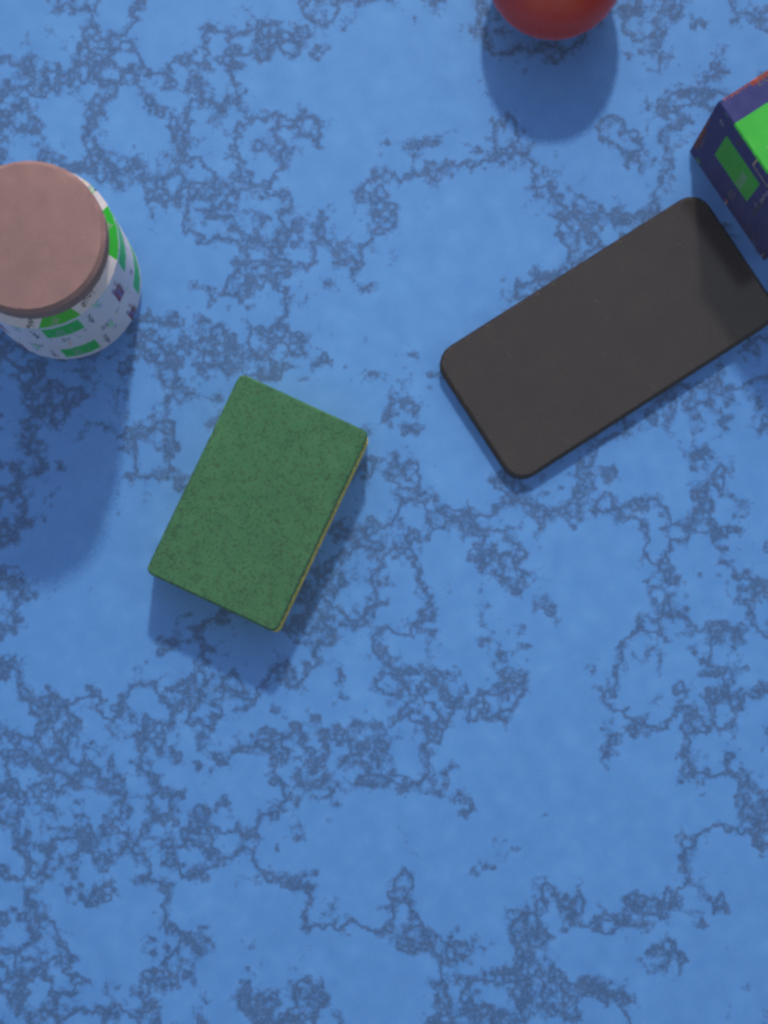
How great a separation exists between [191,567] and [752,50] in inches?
15.45

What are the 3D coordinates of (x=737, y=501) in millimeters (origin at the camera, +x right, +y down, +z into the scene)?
(178, -5, 925)

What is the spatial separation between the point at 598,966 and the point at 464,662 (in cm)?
16.3

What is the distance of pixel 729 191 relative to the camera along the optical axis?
3.020 feet

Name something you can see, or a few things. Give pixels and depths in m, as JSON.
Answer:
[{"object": "sponge", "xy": [259, 503], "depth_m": 0.897}]

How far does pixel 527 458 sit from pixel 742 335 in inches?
4.94

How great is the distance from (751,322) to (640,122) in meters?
0.119

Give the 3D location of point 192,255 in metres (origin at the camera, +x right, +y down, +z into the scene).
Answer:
(-0.098, -0.131, 0.936)

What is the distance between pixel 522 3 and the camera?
0.898 metres

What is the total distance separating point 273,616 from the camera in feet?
2.925

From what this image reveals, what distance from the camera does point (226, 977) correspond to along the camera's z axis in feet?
2.963

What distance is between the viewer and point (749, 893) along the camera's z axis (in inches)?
35.71

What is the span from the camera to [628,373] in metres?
0.922

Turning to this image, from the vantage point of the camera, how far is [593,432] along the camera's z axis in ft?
3.018

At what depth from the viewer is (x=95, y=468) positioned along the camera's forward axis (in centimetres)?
92.6
